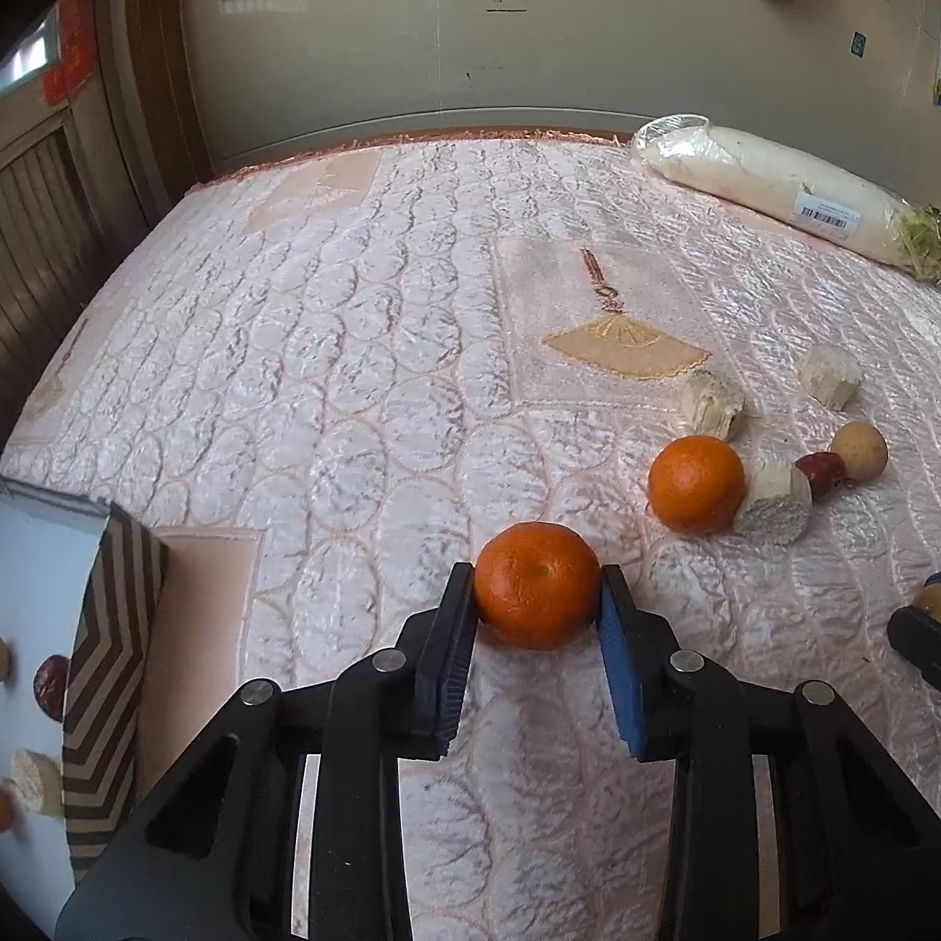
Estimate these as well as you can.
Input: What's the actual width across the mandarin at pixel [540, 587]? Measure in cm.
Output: I'd estimate 3.2 cm.
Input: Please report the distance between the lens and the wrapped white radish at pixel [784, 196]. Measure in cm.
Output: Around 26.4 cm.
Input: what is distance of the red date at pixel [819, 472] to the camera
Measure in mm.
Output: The camera is 144 mm from the red date at pixel [819, 472].
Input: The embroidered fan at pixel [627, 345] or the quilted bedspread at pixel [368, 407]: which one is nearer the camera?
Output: the quilted bedspread
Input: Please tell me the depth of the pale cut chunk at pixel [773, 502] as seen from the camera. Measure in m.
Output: About 0.128 m.
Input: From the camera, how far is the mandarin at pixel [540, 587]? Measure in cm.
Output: About 10.4 cm.
